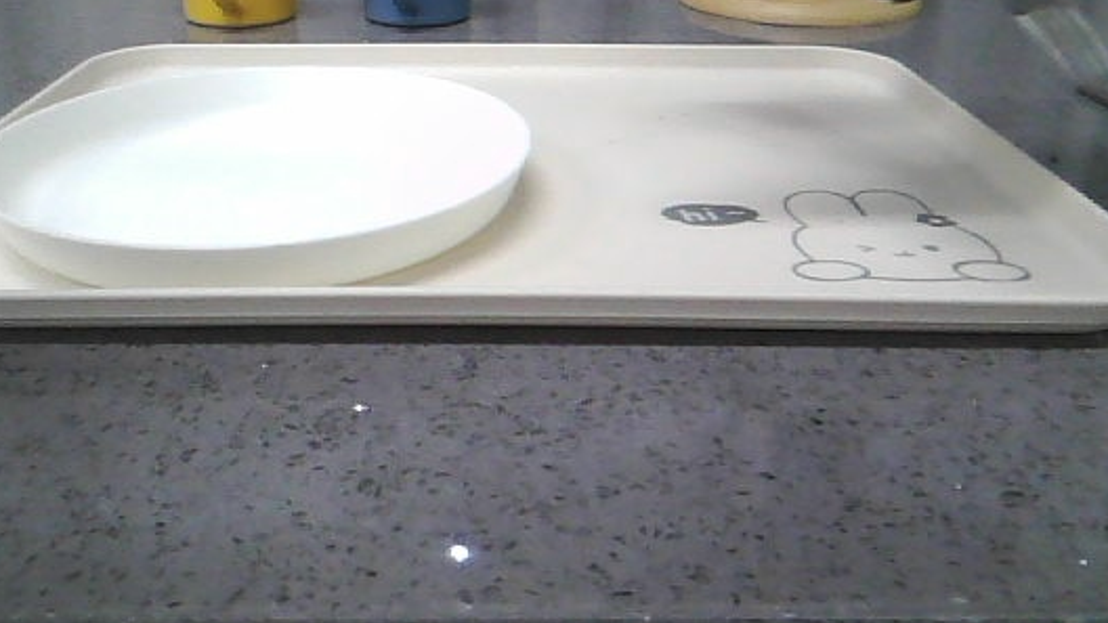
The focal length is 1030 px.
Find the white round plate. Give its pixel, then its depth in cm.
(72, 175), 37.8 cm
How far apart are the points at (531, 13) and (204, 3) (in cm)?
31.6
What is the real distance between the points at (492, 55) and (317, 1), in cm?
31.8
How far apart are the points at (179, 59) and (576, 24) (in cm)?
36.1
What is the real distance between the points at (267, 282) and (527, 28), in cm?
60.9
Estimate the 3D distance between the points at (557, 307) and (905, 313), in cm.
9.0
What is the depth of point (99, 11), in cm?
78.4
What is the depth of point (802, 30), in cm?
61.6
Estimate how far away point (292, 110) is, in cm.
43.4
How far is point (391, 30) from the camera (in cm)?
61.6
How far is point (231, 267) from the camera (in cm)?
27.2
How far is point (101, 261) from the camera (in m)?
0.276
